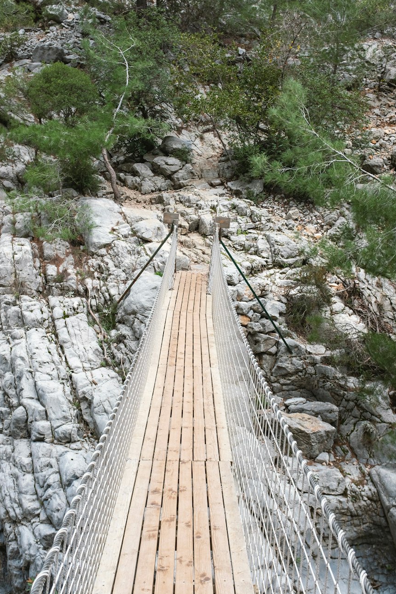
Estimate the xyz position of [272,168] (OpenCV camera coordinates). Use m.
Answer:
(1.35, -2.32, 8.12)

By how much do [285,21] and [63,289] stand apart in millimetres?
8840

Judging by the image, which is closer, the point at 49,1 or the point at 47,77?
the point at 47,77

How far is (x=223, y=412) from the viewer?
3.67m

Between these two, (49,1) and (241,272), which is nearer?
(241,272)

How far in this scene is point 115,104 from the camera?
955cm

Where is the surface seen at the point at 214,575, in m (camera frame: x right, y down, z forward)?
(0.08, 1.29, 2.11)

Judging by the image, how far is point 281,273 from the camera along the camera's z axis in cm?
784

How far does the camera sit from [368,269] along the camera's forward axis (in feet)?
19.5

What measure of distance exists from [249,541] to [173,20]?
41.6 feet

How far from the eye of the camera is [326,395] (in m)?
6.49

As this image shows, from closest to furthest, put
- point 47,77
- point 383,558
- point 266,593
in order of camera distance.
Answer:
point 266,593 → point 383,558 → point 47,77

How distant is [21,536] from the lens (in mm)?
4818

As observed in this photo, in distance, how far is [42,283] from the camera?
718 centimetres

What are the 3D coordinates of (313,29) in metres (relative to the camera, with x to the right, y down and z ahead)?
(2.94, -6.78, 11.39)

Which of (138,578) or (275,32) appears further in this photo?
(275,32)

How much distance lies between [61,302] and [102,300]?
25.2 inches

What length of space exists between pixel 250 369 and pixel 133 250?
4.88m

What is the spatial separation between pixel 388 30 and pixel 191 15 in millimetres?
5926

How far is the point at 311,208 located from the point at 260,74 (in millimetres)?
3435

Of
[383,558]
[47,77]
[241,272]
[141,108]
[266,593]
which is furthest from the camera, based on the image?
[141,108]

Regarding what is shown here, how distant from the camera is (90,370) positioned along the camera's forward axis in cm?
619

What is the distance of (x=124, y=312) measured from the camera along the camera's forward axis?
22.6ft
